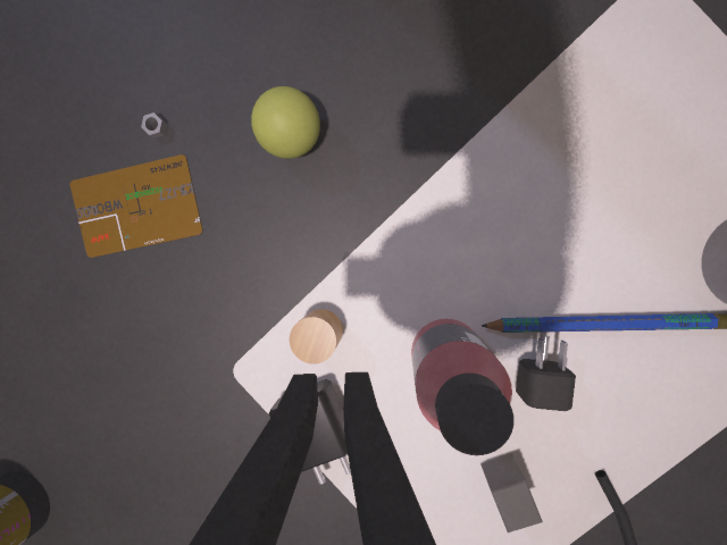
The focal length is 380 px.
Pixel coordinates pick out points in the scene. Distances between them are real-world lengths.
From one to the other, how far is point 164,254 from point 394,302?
16.0cm

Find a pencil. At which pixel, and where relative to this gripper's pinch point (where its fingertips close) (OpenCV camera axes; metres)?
(610, 323), offset (0.158, -0.007, 0.104)

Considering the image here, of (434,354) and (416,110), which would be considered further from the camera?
(416,110)

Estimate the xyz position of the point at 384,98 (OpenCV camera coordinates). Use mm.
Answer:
(13, -110, 237)

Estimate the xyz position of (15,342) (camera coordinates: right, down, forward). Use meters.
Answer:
(-0.253, 0.051, 0.273)

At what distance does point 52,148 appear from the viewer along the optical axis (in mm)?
259

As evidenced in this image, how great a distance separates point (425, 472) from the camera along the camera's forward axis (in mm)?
252

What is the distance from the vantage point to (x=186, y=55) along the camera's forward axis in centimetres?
24.6

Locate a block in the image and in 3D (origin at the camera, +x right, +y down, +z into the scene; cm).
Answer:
(511,493), at (8.6, 12.8, 21.9)

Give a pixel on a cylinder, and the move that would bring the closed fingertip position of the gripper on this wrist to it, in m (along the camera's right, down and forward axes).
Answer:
[316,336], offset (-0.018, 0.001, 0.103)

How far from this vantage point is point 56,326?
270 mm

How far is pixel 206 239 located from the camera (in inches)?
10.02

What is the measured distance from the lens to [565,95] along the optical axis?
0.742 feet

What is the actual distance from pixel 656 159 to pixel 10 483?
1.580 ft

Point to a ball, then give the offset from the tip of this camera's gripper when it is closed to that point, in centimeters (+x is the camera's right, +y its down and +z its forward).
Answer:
(285, 122), offset (-3.2, -11.9, 8.4)

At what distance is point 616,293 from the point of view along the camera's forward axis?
0.23 meters

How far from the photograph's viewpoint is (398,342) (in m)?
0.25

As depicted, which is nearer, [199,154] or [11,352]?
[199,154]

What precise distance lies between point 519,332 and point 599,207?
3.54 inches

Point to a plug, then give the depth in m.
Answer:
(325,432), 0.229 m

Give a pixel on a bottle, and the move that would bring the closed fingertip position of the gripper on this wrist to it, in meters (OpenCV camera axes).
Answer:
(461,387), offset (0.050, 0.009, 0.031)

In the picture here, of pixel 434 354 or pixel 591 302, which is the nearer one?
pixel 434 354

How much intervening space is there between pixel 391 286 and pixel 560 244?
10.8 centimetres
